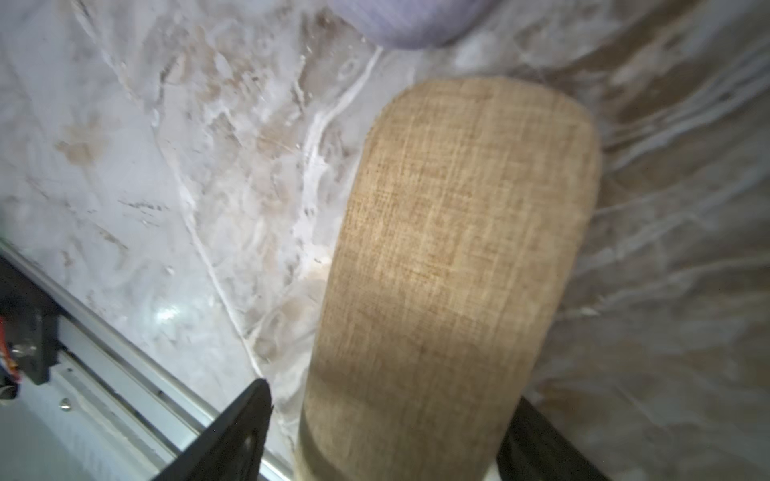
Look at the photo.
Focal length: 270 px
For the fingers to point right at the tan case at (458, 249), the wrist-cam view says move up.
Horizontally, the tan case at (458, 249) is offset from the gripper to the right.
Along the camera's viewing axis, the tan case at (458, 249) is 6.6 cm out.
